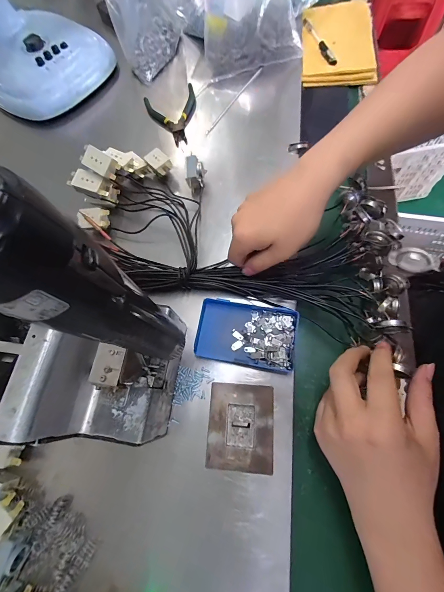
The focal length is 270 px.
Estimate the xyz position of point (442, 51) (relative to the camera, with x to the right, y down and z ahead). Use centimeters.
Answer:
(21.4, -23.6, 26.3)

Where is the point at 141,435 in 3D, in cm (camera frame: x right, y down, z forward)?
(-6.7, 11.6, 22.7)

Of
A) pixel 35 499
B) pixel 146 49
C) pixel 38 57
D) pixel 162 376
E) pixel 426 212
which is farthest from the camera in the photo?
pixel 426 212

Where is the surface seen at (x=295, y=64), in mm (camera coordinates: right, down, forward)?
(138, -435, 511)

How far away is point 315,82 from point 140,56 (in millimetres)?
338

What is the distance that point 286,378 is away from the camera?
0.986ft

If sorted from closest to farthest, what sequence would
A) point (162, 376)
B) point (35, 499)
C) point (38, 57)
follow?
1. point (162, 376)
2. point (35, 499)
3. point (38, 57)

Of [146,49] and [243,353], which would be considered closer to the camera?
[243,353]

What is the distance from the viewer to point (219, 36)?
19.23 inches

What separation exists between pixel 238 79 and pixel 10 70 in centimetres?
41.9

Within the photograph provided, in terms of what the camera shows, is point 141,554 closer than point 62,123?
Yes

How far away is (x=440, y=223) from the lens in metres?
0.917

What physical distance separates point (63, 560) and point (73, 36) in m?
0.795

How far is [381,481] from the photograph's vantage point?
21.0cm

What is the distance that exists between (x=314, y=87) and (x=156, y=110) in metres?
0.288

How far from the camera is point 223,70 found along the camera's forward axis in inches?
19.48

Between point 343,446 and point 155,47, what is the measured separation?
0.721 meters

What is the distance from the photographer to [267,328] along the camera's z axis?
32.2 cm

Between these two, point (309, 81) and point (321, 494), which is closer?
point (321, 494)

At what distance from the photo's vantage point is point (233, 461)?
0.260 meters

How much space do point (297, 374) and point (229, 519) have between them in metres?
0.162

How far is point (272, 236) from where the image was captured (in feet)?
0.904

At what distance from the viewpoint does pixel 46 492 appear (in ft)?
0.971
